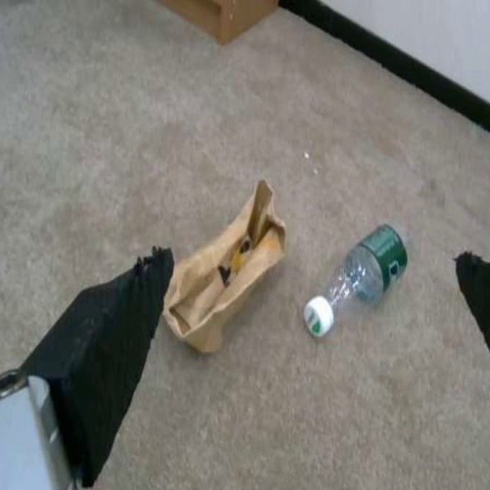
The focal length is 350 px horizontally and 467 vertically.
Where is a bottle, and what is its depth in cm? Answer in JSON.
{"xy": [376, 263], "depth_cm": 41.3}
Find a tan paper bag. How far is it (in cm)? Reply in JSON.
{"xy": [211, 285], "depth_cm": 37.2}
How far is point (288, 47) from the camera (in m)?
0.83
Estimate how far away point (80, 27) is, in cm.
62.4
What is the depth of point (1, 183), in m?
0.40
